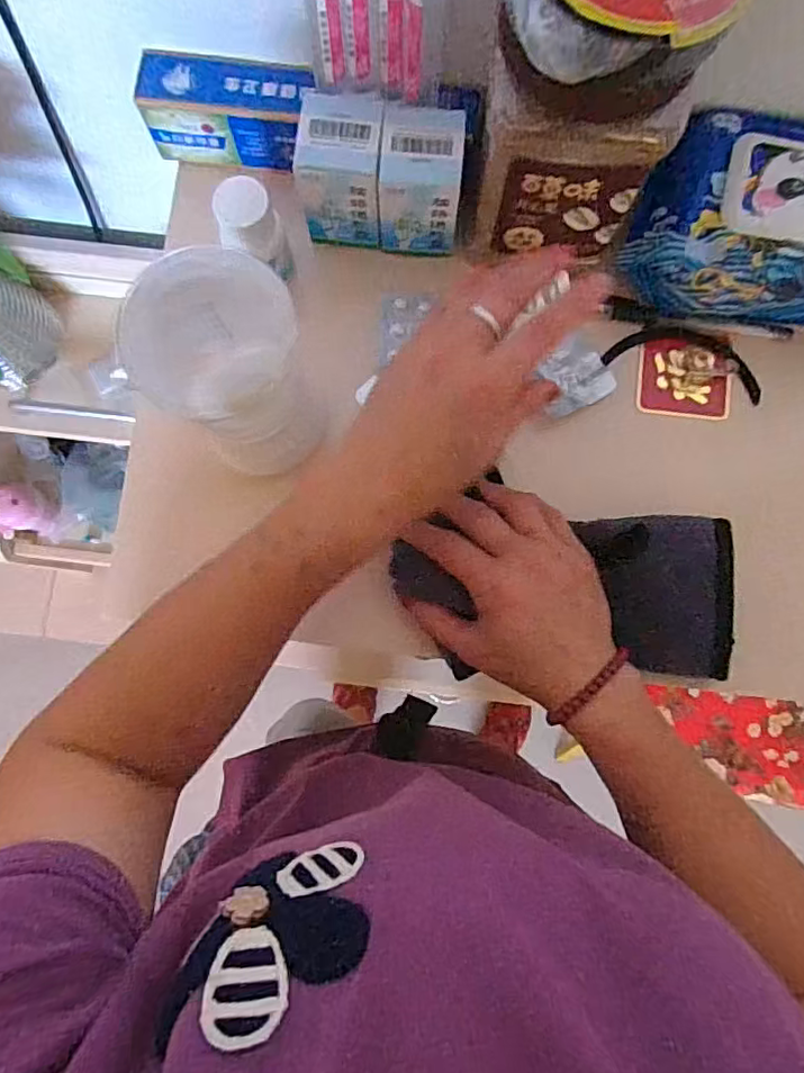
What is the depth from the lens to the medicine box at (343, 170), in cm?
37.3
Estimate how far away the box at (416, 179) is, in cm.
37.1
